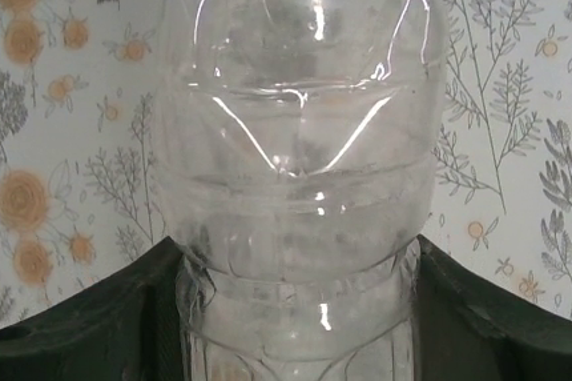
tool tip to the bottle at pixel (299, 91), distance please
a. 10.7 cm
b. 7.3 cm
b
